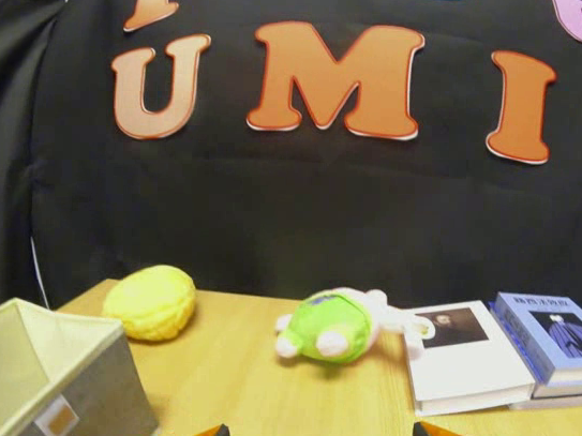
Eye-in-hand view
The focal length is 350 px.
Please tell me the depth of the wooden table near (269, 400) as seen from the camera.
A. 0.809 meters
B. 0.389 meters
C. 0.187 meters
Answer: B.
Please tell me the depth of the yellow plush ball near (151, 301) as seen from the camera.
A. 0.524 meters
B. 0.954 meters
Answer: A.
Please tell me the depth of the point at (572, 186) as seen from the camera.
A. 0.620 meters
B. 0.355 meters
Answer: A.
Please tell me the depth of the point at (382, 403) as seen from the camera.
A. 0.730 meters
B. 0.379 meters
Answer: B.
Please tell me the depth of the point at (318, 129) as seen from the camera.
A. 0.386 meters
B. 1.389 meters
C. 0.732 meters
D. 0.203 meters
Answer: C.
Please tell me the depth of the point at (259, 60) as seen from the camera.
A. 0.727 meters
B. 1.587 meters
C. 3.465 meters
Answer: A.
